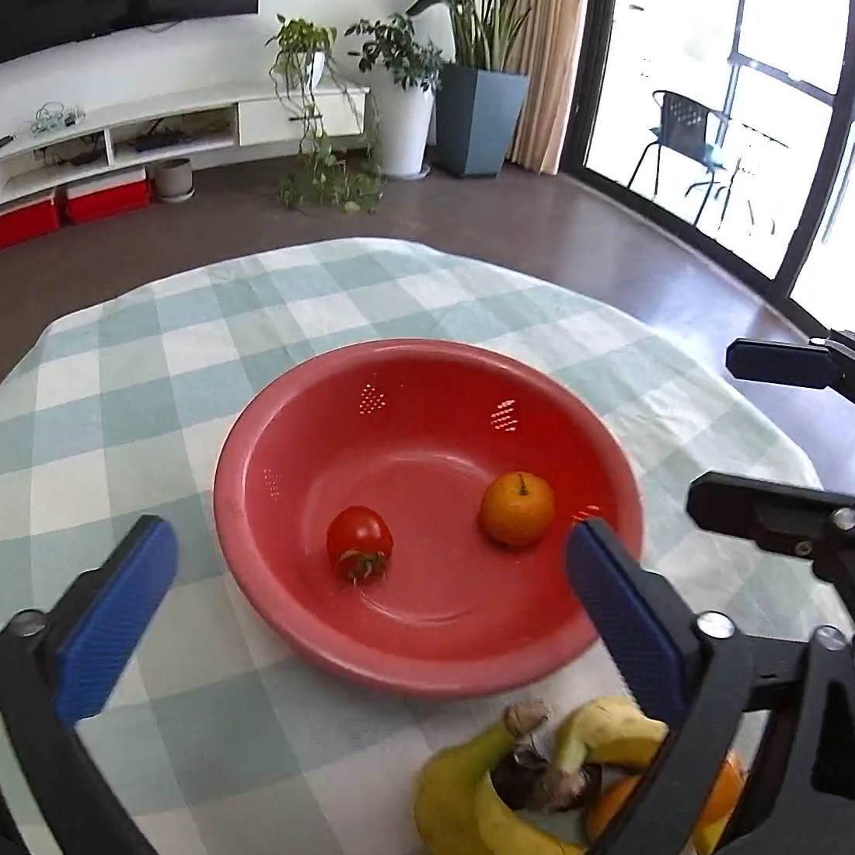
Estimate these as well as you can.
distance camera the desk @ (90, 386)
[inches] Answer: 12.1 in
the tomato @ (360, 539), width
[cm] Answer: 3.0 cm
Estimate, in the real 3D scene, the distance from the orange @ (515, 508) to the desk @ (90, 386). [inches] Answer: 11.6 in
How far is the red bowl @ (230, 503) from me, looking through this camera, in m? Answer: 0.189 m
